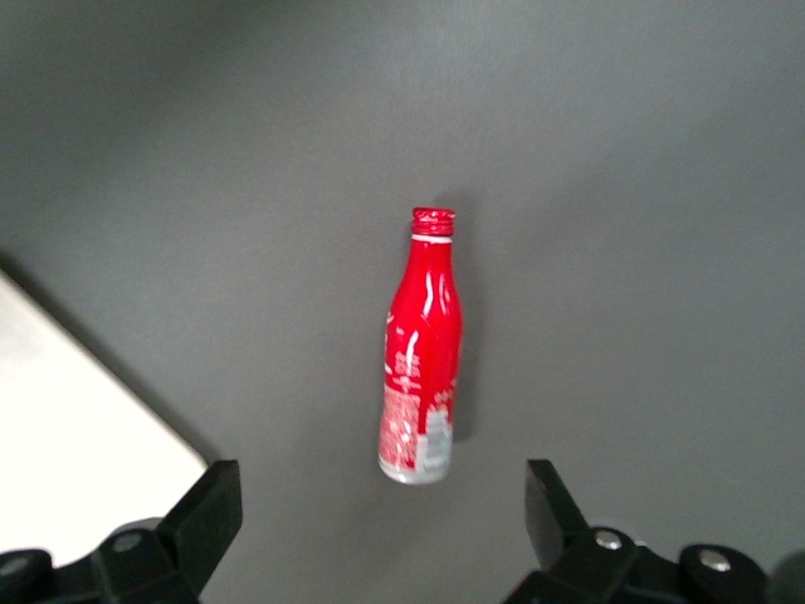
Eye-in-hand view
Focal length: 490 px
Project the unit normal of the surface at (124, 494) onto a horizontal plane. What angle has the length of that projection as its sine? 1 degree
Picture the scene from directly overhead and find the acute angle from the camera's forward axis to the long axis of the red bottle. 0 degrees
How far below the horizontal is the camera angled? 79 degrees
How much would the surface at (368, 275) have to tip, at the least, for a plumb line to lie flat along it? 90 degrees
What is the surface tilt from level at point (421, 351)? 4 degrees
